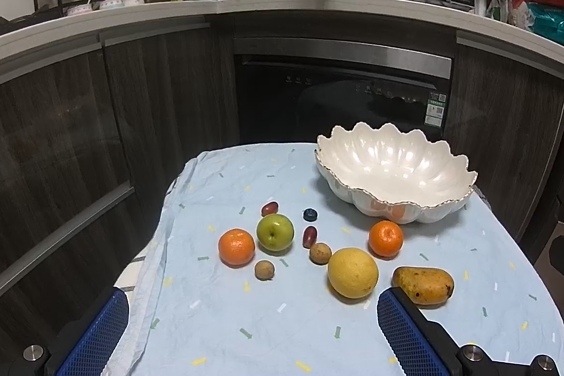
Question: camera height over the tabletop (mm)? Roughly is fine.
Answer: Approximately 273 mm.

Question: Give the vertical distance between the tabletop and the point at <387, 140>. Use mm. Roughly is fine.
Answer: Approximately 45 mm.

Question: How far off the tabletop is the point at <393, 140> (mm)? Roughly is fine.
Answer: Approximately 47 mm.

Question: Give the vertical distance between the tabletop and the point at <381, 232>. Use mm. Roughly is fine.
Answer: Approximately 29 mm.

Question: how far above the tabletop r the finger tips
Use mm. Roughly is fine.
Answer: Approximately 170 mm.

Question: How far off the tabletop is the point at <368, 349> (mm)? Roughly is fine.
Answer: Approximately 0 mm.

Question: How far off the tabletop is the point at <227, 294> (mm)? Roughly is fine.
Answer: Approximately 0 mm.

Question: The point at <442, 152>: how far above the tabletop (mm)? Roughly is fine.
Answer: Approximately 56 mm.

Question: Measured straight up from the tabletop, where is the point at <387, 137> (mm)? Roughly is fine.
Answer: Approximately 50 mm.

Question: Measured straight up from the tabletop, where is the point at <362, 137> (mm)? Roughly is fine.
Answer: Approximately 49 mm.

